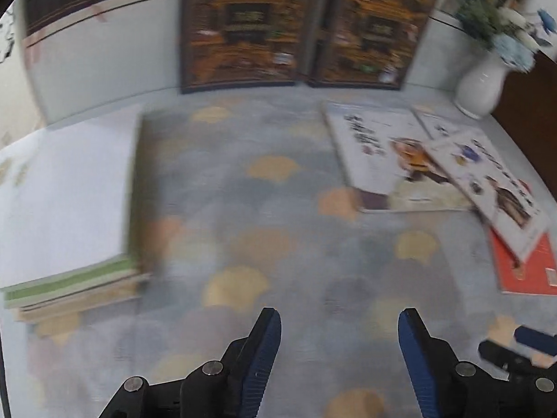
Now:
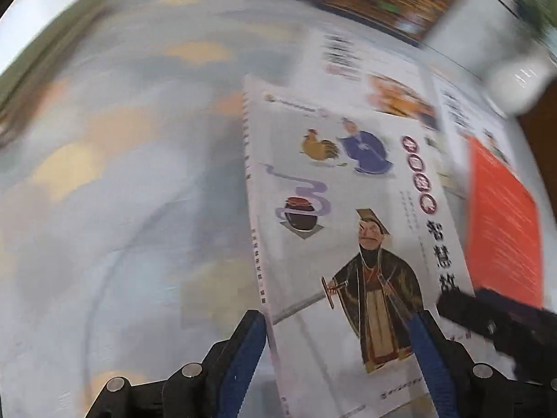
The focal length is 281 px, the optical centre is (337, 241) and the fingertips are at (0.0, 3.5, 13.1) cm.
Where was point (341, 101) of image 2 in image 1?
[386, 176]
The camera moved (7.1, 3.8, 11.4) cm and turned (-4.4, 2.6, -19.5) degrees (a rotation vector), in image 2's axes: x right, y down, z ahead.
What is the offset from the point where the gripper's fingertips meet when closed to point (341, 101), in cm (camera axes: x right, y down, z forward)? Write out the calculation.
In image 1: (386, 176)
Lens distortion: too large to triangulate
Depth ~ 22.5 cm
Right of the camera ~ 0.4 cm
Down from the camera ~ -12.3 cm
From the fingertips = (right, down, depth) - fingertips = (0.4, -12.3, 22.5) - (0.0, 3.5, 13.1) = (0.4, -15.8, 9.4) cm
Is that point where the fingertips would close? no
